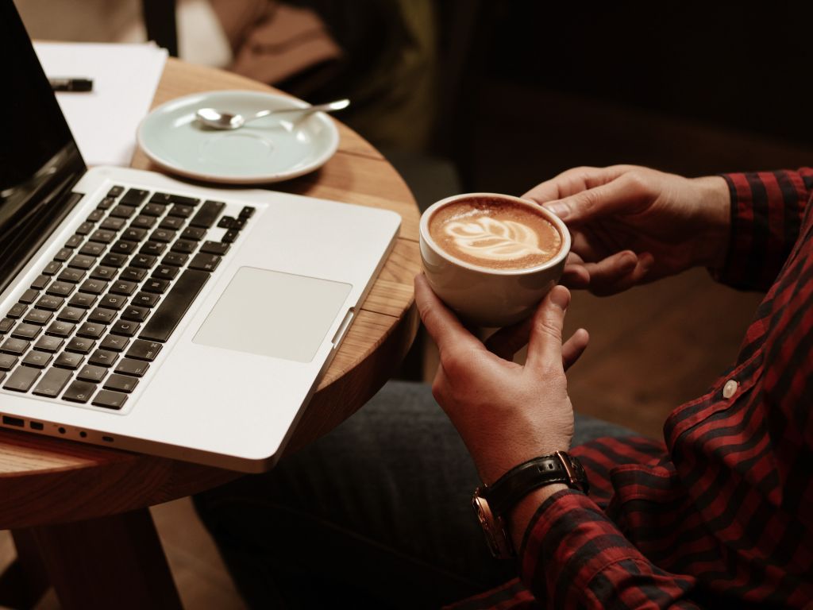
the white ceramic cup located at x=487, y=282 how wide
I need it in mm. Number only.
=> 81
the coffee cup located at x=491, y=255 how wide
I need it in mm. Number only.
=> 90
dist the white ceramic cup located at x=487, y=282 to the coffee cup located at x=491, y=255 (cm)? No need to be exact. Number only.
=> 4
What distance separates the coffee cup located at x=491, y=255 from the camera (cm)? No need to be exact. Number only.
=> 78
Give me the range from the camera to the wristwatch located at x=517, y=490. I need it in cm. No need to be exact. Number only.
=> 74
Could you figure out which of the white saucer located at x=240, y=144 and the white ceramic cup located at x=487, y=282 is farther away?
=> white saucer
